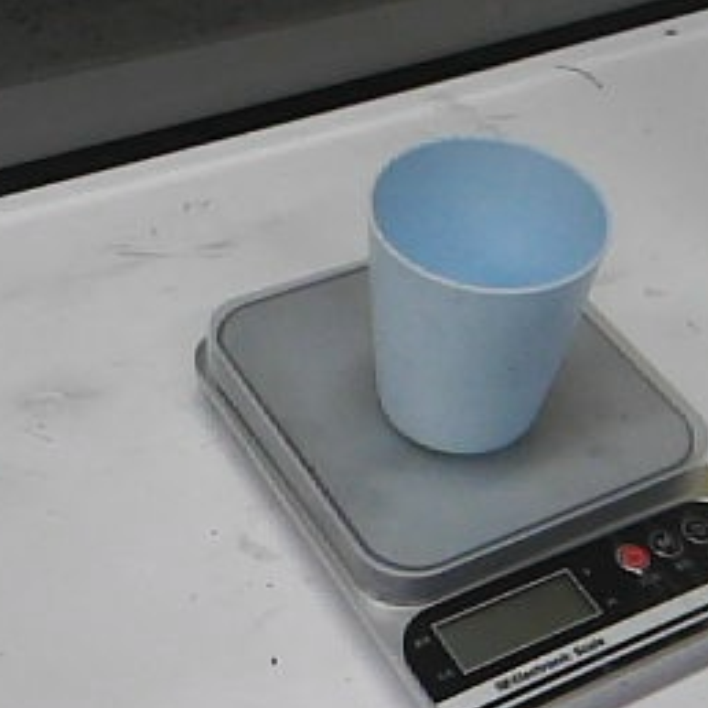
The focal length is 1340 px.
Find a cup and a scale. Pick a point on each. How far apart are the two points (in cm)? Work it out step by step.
Cup: at (487, 229), depth: about 45.1 cm
Scale: at (547, 577), depth: about 44.7 cm
Gap in the image plane: about 11.8 cm
Depth gap = 45.1 - 44.7 = 0.4 cm
Distance = sqrt(gap in the image plane^2 + depth gap^2) = sqrt(11.8^2 + 0.4^2) = 11.8 cm
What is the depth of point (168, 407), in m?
0.518
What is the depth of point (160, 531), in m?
0.477
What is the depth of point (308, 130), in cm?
64.3
